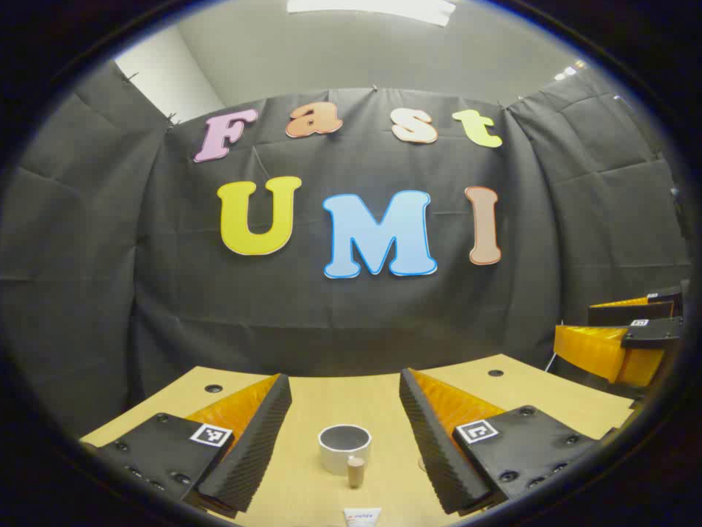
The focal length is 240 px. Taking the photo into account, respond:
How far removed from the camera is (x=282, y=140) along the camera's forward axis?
2.728 ft

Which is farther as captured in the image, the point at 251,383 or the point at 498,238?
the point at 498,238

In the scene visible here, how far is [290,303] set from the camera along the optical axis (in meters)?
0.795

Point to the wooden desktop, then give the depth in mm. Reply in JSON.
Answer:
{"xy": [344, 399], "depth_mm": 561}

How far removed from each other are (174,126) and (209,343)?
52.87 inches

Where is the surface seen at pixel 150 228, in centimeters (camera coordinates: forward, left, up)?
(78.4, 92.6, 19.6)

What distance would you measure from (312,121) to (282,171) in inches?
12.61

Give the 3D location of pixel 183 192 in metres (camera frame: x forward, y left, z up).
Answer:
(0.802, 0.734, 0.362)

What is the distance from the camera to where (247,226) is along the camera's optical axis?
31.67 inches

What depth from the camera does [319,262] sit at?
80.7cm

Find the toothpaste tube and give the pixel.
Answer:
(363,517)

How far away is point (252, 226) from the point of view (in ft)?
2.647

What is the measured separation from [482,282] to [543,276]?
0.336 meters

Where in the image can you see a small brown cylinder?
[355,471]

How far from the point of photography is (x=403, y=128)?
33.33 inches

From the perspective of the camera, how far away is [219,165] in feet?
2.676

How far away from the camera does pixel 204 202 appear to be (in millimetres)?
804

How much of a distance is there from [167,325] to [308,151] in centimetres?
103.2

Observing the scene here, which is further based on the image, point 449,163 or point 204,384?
point 449,163

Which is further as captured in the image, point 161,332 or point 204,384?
point 161,332
